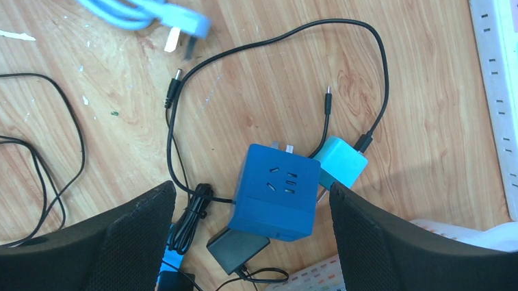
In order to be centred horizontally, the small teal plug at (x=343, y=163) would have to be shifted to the left.
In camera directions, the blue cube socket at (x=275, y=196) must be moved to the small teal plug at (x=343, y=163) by 6.4 cm to the right, 2.2 cm up and 5.2 cm forward.
